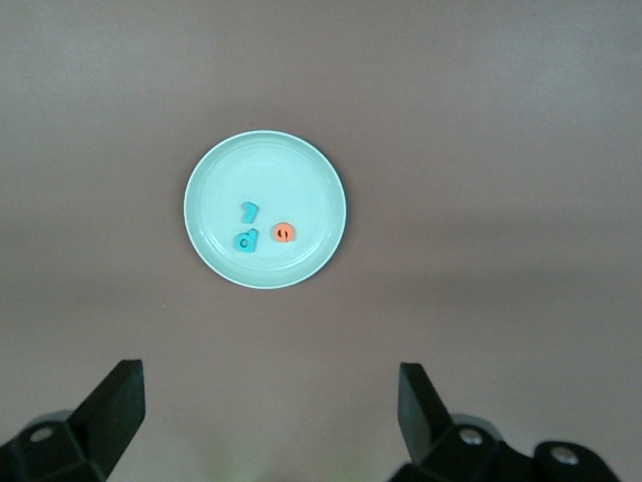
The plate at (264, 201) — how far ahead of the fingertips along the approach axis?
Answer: Approximately 39 centimeters
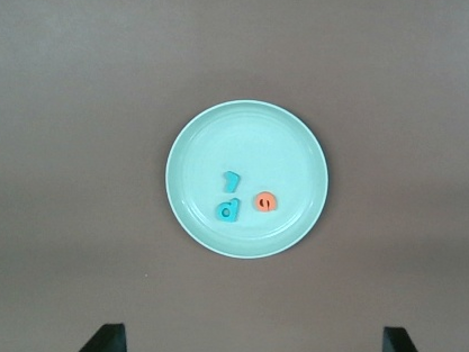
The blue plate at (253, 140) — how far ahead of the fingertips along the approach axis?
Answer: Approximately 39 centimeters
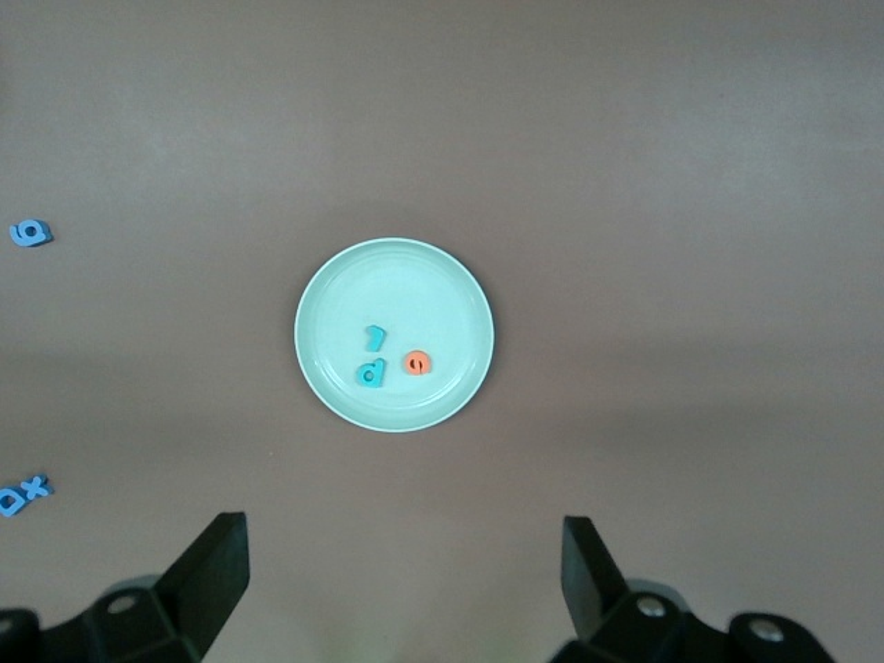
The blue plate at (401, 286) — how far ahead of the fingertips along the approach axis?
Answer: Approximately 39 centimeters
